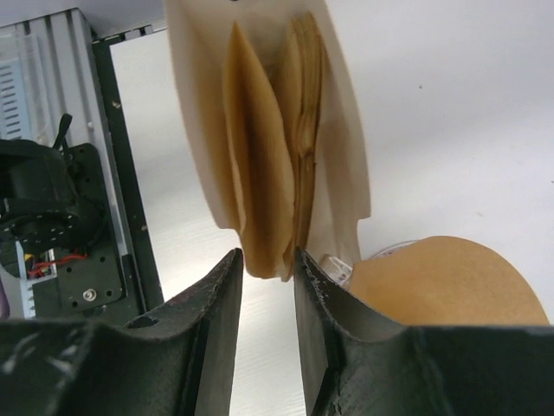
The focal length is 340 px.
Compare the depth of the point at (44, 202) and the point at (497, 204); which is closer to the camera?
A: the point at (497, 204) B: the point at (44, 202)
B
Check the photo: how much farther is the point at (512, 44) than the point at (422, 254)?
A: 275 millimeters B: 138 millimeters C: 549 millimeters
A
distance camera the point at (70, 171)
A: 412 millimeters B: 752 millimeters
A
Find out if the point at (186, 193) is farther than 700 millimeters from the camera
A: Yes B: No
B
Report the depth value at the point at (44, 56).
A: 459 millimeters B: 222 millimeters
A
